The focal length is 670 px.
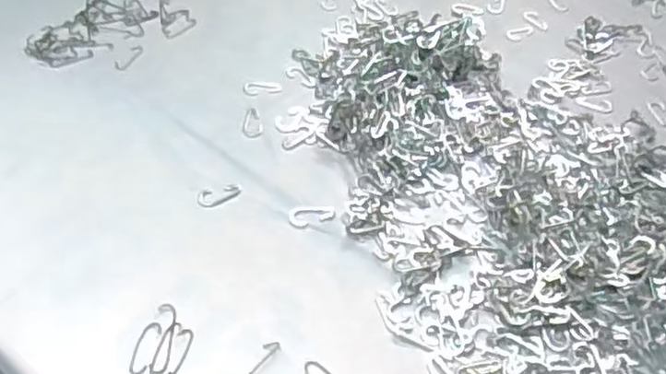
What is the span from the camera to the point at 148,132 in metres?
0.61

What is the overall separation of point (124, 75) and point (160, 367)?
13.16 inches

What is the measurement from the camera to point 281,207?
55.6 cm

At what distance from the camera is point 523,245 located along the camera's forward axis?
0.53 m

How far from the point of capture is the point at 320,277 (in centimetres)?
50.9

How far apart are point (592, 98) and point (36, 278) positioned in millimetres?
553

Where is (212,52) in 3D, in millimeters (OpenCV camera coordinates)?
(-129, -144, 711)

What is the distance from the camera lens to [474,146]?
0.62 metres

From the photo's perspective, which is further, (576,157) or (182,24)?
(182,24)

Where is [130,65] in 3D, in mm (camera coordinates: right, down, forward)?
(-208, -125, 683)

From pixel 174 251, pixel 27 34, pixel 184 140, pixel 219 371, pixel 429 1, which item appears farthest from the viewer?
pixel 429 1

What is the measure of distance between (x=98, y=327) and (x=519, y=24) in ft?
1.89

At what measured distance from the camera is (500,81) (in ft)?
2.29

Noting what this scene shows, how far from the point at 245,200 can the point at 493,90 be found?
0.949ft

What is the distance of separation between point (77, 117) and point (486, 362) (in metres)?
0.42

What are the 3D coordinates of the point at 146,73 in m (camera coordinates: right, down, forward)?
(-0.190, -0.116, 0.676)

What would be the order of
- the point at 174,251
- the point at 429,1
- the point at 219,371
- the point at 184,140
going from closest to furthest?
the point at 219,371
the point at 174,251
the point at 184,140
the point at 429,1

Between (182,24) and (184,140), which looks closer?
(184,140)

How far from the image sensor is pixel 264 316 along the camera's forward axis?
0.48 metres

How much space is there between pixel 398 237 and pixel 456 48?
0.24 m

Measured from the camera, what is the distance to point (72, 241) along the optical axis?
0.52 m

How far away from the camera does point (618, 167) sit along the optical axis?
24.08 inches

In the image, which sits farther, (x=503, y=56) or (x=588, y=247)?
(x=503, y=56)
